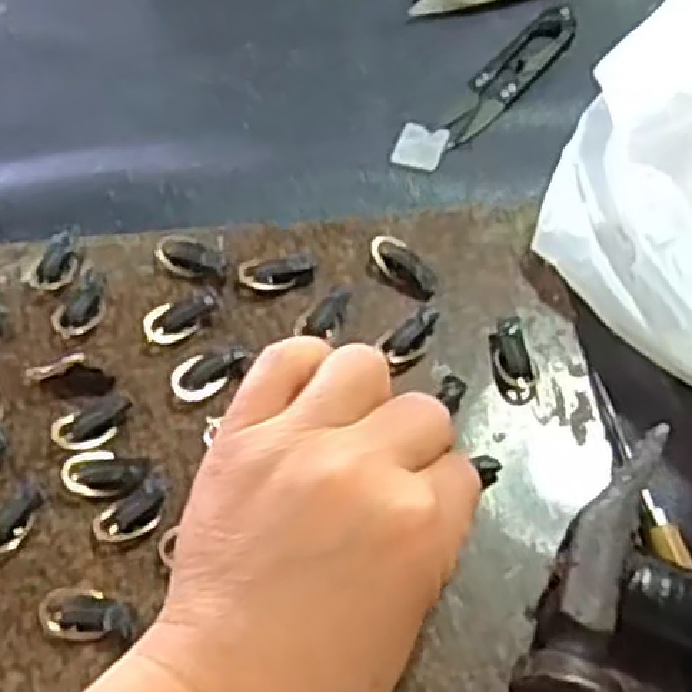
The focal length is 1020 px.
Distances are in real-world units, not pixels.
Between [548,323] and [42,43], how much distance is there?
26.9cm

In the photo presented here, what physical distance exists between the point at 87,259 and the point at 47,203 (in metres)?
0.05

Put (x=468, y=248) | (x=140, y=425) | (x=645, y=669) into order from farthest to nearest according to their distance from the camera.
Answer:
(x=468, y=248)
(x=140, y=425)
(x=645, y=669)

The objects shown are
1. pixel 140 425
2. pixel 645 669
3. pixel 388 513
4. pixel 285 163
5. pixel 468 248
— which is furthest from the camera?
pixel 285 163

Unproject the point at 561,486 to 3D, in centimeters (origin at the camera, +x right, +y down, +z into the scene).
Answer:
(6.8, 4.4, 31.8)

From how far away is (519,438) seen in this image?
32.7cm

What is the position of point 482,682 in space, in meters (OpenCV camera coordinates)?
(0.038, 0.094, 0.287)

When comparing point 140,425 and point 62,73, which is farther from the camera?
point 62,73

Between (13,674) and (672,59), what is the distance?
299 millimetres

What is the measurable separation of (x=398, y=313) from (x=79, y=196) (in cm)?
13.9

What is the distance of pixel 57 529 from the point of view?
1.022 feet

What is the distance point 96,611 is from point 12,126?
230 mm

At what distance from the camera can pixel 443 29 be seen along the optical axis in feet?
1.55

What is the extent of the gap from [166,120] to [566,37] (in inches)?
7.29

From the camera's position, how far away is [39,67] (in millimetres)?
454

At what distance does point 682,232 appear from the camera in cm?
34.6

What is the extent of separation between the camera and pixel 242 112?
1.446ft

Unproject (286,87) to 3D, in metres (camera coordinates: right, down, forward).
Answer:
(-0.026, -0.115, 0.450)

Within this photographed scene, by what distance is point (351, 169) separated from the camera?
1.345 ft

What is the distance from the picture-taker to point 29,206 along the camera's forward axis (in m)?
0.40

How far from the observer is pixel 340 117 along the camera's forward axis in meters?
0.43

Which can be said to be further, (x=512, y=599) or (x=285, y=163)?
(x=285, y=163)

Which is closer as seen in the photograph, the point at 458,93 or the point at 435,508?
the point at 435,508
